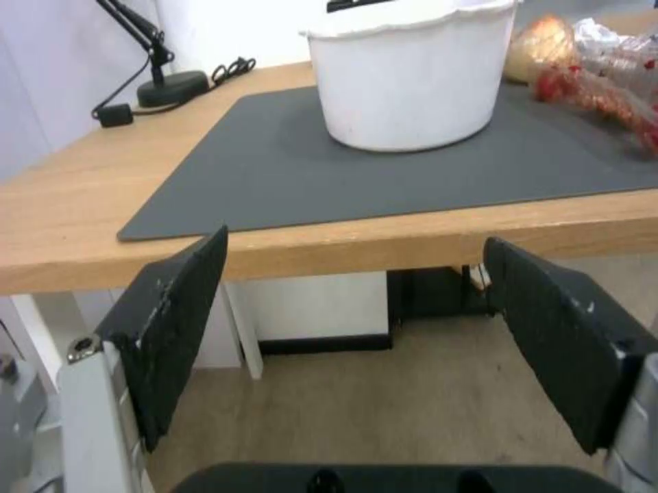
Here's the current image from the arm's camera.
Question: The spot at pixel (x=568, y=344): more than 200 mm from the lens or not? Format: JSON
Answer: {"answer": false}

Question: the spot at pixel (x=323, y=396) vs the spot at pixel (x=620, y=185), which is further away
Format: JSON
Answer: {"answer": "spot at pixel (x=323, y=396)"}

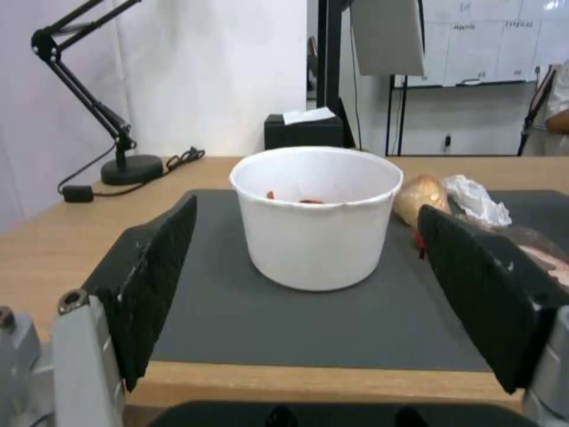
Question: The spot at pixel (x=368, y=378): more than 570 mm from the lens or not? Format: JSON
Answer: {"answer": false}

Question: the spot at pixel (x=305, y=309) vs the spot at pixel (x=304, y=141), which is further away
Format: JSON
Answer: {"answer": "spot at pixel (x=304, y=141)"}

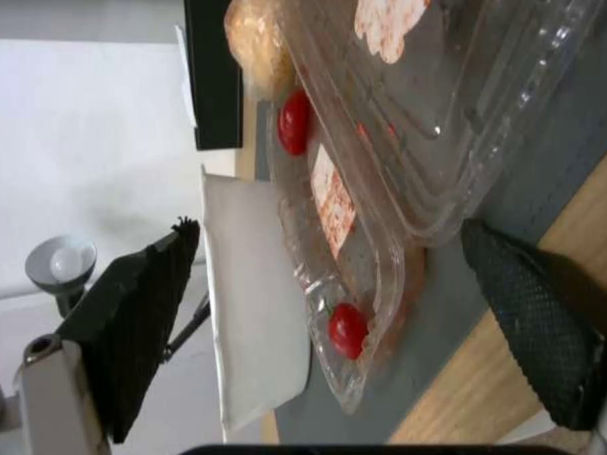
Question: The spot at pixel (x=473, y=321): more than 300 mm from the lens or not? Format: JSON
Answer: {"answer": false}

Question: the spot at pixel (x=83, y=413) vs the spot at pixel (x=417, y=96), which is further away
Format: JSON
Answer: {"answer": "spot at pixel (x=417, y=96)"}

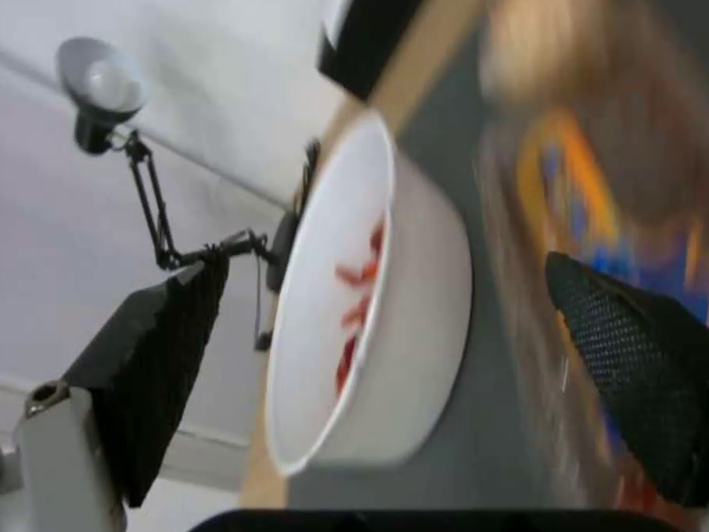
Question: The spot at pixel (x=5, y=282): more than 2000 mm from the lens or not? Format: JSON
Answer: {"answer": false}

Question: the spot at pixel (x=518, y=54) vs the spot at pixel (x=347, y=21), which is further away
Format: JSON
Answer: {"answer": "spot at pixel (x=347, y=21)"}

